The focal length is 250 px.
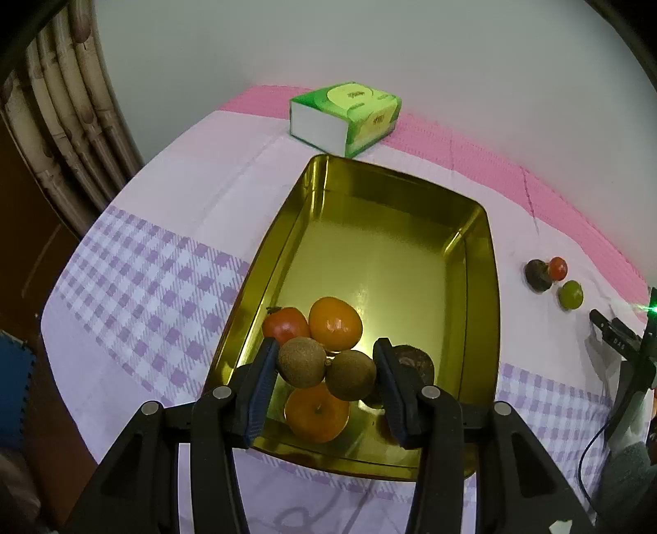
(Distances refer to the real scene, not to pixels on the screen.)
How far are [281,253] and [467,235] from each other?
0.19 meters

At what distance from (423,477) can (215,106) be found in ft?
2.44

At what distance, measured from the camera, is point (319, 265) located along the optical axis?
0.712 feet

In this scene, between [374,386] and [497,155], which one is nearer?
[374,386]

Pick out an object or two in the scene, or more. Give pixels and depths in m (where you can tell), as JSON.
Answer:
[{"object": "green tissue box", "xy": [349, 117], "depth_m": 0.242}, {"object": "red fruit", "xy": [285, 324], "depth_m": 0.165}, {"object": "dark fruit", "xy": [410, 363]}, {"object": "gold tin tray", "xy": [478, 263], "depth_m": 0.205}]

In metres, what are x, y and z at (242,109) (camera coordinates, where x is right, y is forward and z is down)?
(-0.149, 0.357, -0.297)

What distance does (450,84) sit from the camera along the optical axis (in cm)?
30.1

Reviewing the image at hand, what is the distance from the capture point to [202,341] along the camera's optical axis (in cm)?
17.8

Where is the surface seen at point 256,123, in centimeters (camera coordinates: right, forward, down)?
(-11.0, 33.2, -24.2)

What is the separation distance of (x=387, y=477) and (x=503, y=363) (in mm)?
159

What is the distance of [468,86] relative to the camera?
0.29 meters

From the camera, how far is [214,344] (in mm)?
179

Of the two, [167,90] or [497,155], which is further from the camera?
[167,90]

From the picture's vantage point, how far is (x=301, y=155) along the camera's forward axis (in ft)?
0.95

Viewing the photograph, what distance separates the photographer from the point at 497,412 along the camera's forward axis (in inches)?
2.35

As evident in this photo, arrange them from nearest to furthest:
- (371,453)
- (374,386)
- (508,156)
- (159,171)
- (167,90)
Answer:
1. (374,386)
2. (371,453)
3. (159,171)
4. (508,156)
5. (167,90)

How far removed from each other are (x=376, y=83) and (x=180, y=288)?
0.46 metres

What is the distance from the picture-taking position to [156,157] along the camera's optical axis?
28.7 cm
